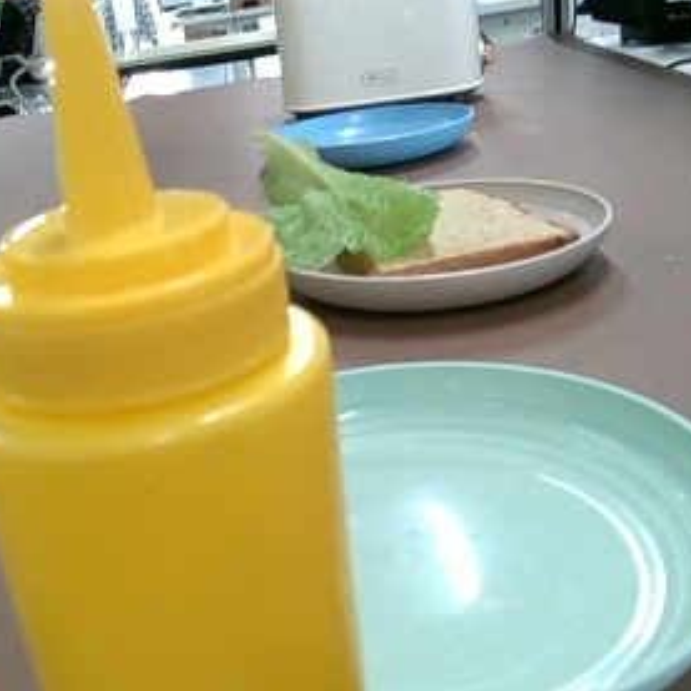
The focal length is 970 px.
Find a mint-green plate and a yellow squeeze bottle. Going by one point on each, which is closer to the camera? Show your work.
Mint-green plate: at (557, 535), depth ≈ 29.1 cm
Yellow squeeze bottle: at (140, 410), depth ≈ 10.0 cm
Compare the depths: 10.0 < 29.1
Answer: yellow squeeze bottle
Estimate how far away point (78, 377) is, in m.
0.10
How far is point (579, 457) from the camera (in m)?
0.32
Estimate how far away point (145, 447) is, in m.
0.10
